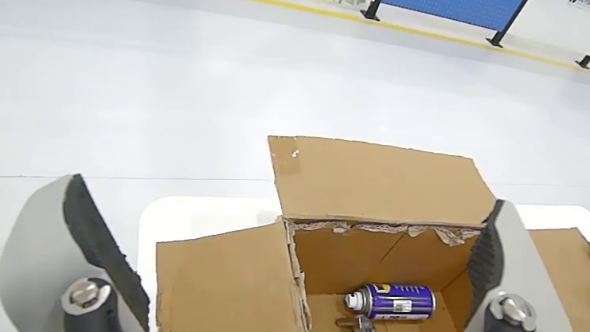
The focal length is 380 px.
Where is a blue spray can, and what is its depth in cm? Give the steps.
Position in the image: (394, 301)
Edge pixels: (344, 301), (436, 303)
Size in pixels = sqrt((436 - 344)^2 + (303 - 301)^2) = 92 px
Real size: about 12.3 cm
Distance from the camera = focal length * real size / size in pixels = 380 * 12.3 / 92 = 50.8 cm
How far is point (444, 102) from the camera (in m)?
2.64
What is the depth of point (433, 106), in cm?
255.6
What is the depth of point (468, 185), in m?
0.50
